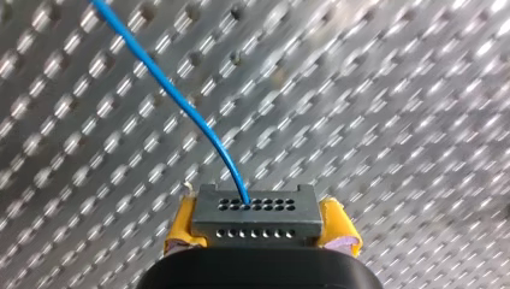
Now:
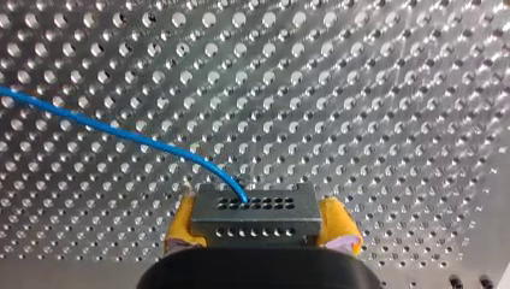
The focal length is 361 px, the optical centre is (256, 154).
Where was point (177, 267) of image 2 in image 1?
on the gripper
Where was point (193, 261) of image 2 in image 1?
on the gripper
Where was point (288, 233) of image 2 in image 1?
moved
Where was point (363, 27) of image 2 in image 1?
out of view
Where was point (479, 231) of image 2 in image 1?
out of view
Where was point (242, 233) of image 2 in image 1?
moved
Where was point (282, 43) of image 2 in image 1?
out of view
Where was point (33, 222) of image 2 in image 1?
hidden
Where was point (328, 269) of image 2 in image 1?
on the gripper
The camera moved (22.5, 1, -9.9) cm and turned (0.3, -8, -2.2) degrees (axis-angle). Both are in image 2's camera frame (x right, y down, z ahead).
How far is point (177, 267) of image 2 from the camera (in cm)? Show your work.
In image 1: it moves with the camera, so can't triangulate
Estimated depth ≈ 8.4 cm
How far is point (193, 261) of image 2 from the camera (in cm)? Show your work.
In image 1: it moves with the camera, so can't triangulate
Estimated depth ≈ 8.5 cm
